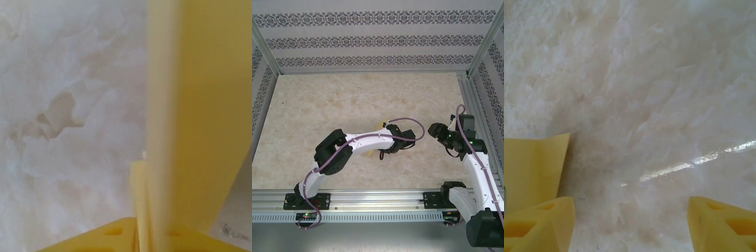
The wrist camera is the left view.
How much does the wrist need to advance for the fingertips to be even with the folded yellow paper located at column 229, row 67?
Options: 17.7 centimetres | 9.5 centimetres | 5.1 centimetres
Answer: 5.1 centimetres
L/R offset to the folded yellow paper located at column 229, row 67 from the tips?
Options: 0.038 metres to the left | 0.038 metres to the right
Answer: 0.038 metres to the right
